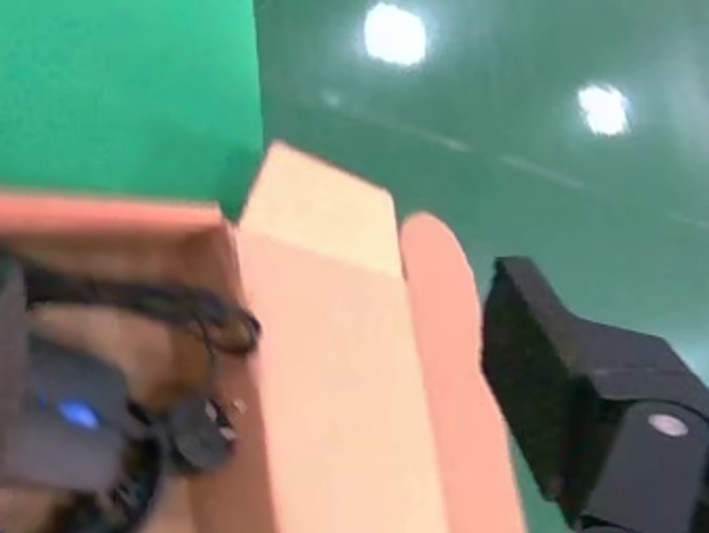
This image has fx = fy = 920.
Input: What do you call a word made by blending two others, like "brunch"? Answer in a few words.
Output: A portmanteau
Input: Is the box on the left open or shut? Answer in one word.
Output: Open
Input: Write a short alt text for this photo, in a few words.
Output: Box of dark electronics and cables
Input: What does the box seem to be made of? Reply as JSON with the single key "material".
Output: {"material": "cardboard"}
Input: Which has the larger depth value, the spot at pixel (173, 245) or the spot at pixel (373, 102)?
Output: spot at pixel (373, 102)
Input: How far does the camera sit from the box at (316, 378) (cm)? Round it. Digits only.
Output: 44
